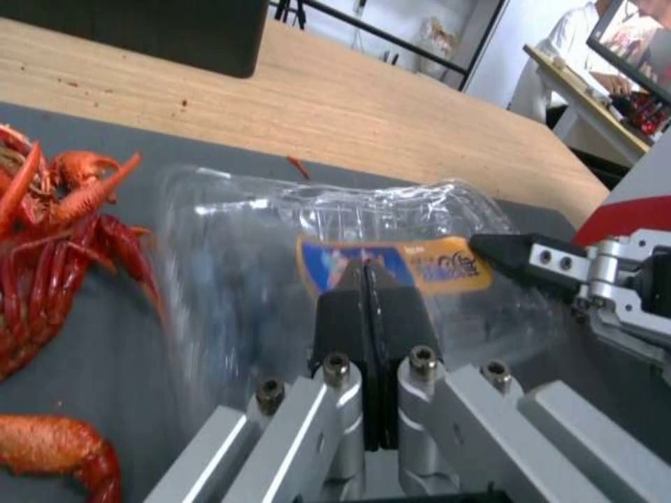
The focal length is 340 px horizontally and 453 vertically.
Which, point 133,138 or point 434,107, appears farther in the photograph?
point 434,107

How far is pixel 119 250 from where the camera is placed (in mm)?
143

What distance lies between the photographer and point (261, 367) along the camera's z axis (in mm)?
160

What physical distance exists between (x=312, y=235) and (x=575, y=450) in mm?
160

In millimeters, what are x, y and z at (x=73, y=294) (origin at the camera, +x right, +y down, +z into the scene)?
(-99, 12, 128)

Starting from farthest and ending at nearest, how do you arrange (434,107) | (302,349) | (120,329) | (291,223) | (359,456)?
(434,107)
(291,223)
(302,349)
(120,329)
(359,456)

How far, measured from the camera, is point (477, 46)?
2941 millimetres

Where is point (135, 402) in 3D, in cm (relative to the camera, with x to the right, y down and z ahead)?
(-7.6, 4.3, 12.9)

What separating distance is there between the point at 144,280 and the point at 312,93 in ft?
0.820

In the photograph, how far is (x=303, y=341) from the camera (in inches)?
6.66

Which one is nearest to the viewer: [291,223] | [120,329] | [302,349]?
[120,329]

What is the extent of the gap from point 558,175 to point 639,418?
37.1 centimetres

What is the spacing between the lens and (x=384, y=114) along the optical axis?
1.269 feet

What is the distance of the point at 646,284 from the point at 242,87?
0.299 m

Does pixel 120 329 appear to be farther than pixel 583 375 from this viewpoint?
No

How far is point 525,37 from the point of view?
2717 millimetres

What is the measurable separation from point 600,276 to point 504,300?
0.048m

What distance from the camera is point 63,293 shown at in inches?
4.87

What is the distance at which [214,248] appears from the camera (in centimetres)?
18.5

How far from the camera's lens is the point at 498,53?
2.819 metres

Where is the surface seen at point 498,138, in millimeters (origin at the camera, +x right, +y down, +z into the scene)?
(247, -130, 509)

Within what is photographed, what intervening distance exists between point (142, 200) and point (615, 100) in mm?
1742
